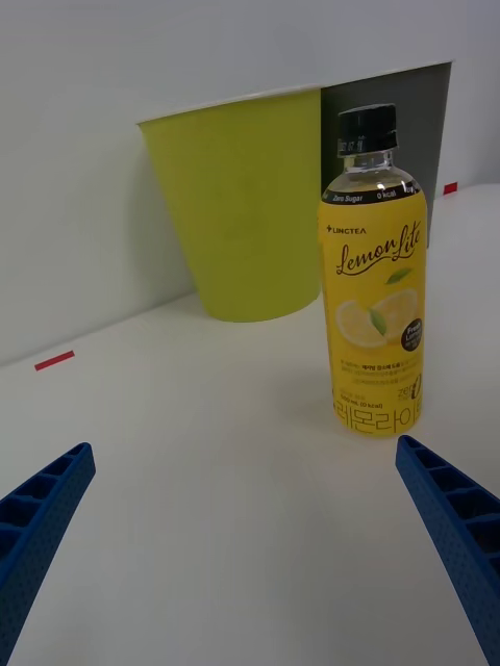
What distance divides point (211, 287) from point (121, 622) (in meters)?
0.346

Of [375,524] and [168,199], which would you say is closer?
[375,524]

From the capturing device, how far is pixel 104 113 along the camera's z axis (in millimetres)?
466

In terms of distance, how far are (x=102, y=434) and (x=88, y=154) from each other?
12.75 inches

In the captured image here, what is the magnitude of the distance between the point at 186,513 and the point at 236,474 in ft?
0.140

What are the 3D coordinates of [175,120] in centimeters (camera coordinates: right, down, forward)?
(-6.7, -19.9, 37.6)

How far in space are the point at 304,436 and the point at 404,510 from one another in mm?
91

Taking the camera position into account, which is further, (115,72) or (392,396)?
(115,72)

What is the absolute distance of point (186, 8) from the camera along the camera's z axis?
47.7 centimetres

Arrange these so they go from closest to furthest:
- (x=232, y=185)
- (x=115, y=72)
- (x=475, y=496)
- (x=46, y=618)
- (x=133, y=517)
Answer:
1. (x=475, y=496)
2. (x=46, y=618)
3. (x=133, y=517)
4. (x=232, y=185)
5. (x=115, y=72)

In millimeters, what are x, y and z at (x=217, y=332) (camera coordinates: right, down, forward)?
(-37, -3, 485)

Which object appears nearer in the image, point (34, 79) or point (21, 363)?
point (34, 79)

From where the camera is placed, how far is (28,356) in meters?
0.520

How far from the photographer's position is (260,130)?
379 millimetres

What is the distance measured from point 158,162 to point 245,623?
403mm

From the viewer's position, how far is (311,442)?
11.69 inches

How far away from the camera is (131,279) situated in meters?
0.550

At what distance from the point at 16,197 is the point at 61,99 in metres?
0.117

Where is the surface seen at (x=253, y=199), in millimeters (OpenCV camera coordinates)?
(5, -137, 412)

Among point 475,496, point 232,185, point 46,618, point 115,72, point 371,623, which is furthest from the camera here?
point 115,72

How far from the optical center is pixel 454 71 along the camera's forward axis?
711 mm

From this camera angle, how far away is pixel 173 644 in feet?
0.629

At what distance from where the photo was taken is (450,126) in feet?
2.475
